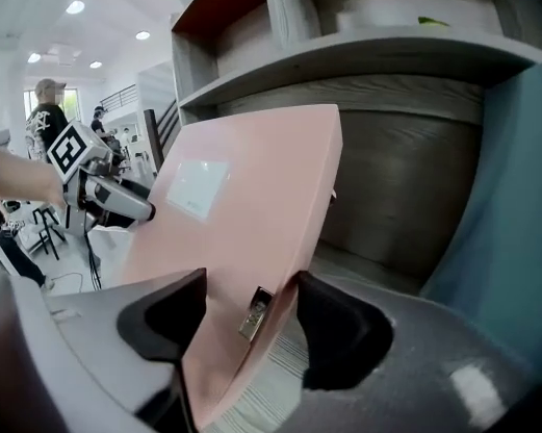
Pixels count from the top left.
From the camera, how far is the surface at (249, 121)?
0.131 m
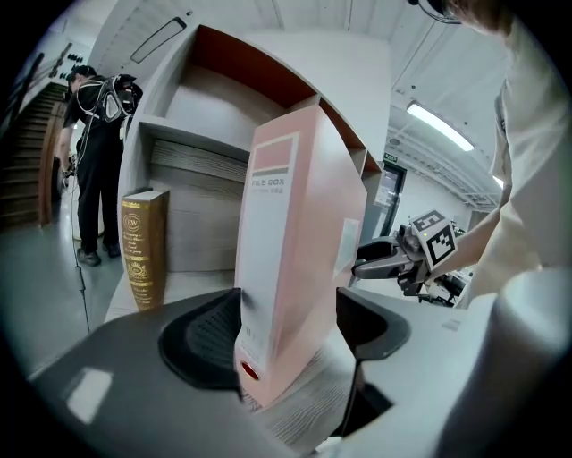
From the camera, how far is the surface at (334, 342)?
0.240 m
